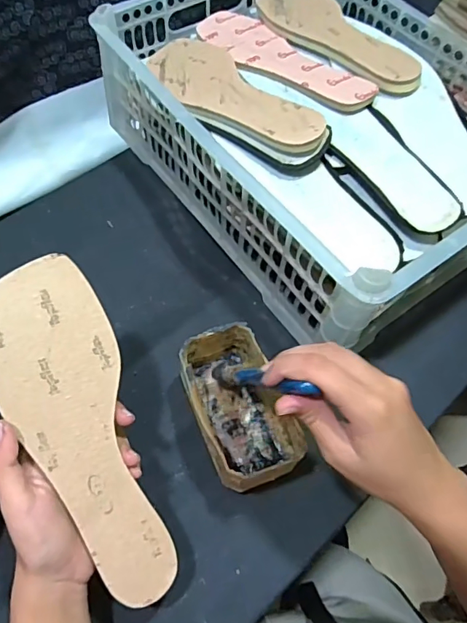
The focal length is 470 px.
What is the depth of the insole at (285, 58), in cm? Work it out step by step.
Edge pixels: (205, 18), (366, 107)
Physical span ≈ 20.2 cm
Apparent span = √((366 - 205)² + (107 - 18)²) = 184 px
Distance from the camera = focal length · physical span / apparent span = 470 · 20.2 / 184 = 51.6 cm
